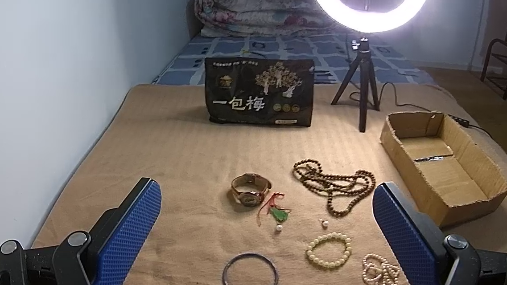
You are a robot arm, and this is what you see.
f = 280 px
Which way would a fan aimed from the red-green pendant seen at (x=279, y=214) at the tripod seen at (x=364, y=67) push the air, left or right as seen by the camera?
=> Right.
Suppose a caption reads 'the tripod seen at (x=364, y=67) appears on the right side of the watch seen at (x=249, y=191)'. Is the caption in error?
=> No.
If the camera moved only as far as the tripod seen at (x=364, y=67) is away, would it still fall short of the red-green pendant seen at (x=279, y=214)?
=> No.
